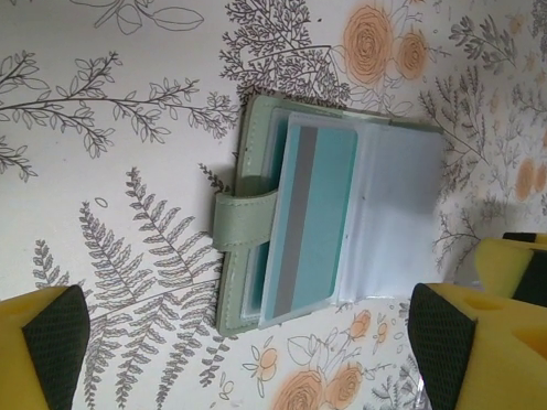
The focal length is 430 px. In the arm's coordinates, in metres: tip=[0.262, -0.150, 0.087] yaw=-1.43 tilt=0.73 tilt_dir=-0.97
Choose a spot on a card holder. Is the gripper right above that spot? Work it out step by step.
Card holder: at (249, 214)
Spot straight below the gripper: (116, 222)
Gap right in the picture: about 0.048 m
Gap up in the picture: about -0.004 m
Picture right, in the arm's axes = (cos(yaw), sin(yaw)) = (cos(-1.43), sin(-1.43)) = (0.140, -0.990)
Picture up, in the arm's axes = (-sin(yaw), cos(yaw)) = (0.990, 0.140)
Move = gap right * picture right + gap up * picture up = 0.048 * (0.140, -0.990) + (-0.004) * (0.990, 0.140) = (0.003, -0.048) m
Goal = tip + move = (0.262, -0.150) + (0.003, -0.048) = (0.265, -0.198) m
Distance to move = sqrt(0.003^2 + (-0.048)^2) = 0.048 m
Lined up (within 0.02 m)? 0.048 >= 0.02, so no
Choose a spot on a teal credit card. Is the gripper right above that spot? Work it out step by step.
Teal credit card: at (321, 206)
Spot straight below the gripper: (116, 222)
Gap right in the picture: about 0.095 m
Gap up in the picture: about -0.011 m, ignoring height (the point only appears above the landing spot because of the viewpoint)
Picture right, in the arm's axes = (cos(yaw), sin(yaw)) = (cos(-1.43), sin(-1.43)) = (0.140, -0.990)
Picture up, in the arm's axes = (-sin(yaw), cos(yaw)) = (0.990, 0.140)
Move = gap right * picture right + gap up * picture up = 0.095 * (0.140, -0.990) + (-0.011) * (0.990, 0.140) = (0.002, -0.096) m
Goal = tip + move = (0.262, -0.150) + (0.002, -0.096) = (0.264, -0.246) m
Distance to move = sqrt(0.002^2 + (-0.096)^2) = 0.096 m
Lined up (within 0.02 m)? 0.096 >= 0.02, so no
